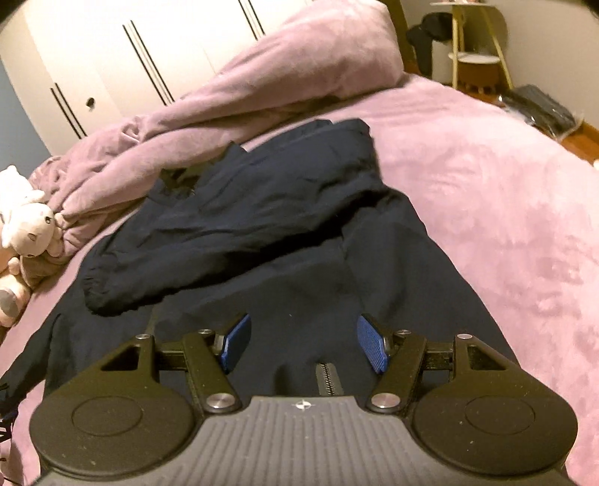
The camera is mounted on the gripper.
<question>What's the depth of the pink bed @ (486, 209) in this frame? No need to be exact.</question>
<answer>222mm</answer>
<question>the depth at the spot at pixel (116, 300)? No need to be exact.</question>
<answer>276mm</answer>
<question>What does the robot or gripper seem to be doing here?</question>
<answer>It seems to be handling or folding a dark garment laid out on a bed.</answer>
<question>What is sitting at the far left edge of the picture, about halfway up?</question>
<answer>White plush toys</answer>
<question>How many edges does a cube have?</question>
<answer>Twelve</answer>
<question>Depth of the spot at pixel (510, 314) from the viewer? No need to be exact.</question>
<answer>154mm</answer>
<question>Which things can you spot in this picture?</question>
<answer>Dark jacket, pink bedding, plush toys, white cabinets, small table, gripper</answer>
